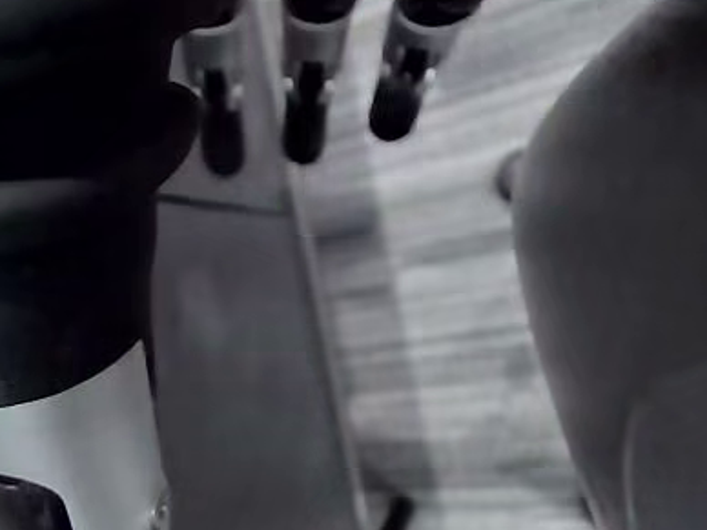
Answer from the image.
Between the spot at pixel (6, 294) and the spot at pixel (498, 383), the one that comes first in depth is the spot at pixel (6, 294).
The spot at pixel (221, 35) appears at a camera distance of 4.8 inches.
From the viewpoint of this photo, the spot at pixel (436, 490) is 24.4 inches away.
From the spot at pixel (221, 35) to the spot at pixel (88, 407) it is 3.6 inches.
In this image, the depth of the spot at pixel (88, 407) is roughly 2.5 inches.
